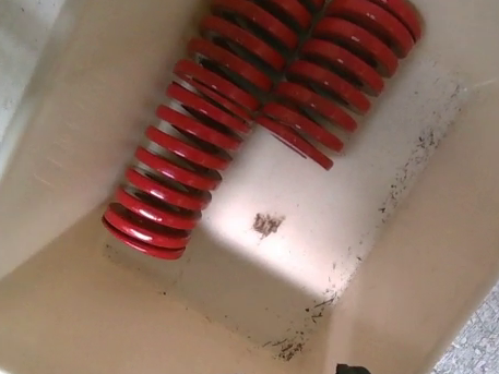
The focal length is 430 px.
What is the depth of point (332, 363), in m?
0.147
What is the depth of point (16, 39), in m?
0.146
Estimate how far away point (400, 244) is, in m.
0.145
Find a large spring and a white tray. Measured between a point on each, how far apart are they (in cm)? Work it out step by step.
Large spring: at (367, 28), depth ~ 13.0 cm
White tray: at (120, 334), depth ~ 12.9 cm
Gap in the image plane ~ 12.1 cm
Depth gap = 13.0 - 12.9 = 0.1 cm
Straight-line distance = sqrt(gap in the image plane**2 + depth gap**2) = sqrt(12.1**2 + 0.1**2) = 12.1 cm
